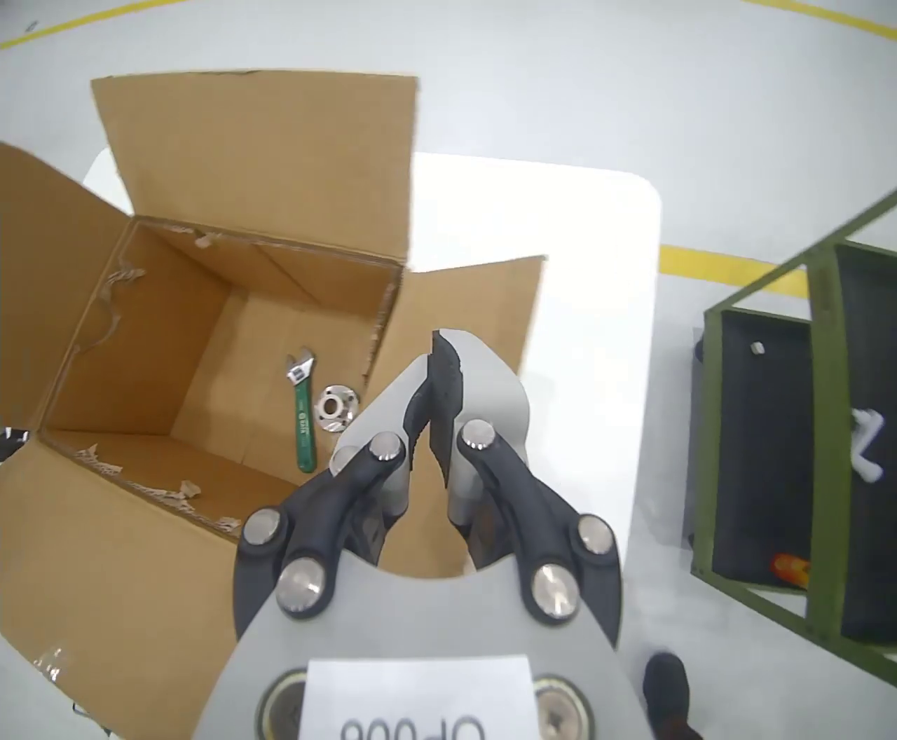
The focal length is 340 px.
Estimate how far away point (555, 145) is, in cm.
117.1
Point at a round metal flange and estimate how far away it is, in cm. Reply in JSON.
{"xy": [333, 408], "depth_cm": 41.1}
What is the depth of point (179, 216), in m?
0.314
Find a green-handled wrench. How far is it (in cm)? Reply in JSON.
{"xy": [302, 413], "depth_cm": 40.7}
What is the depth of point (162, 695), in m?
0.191
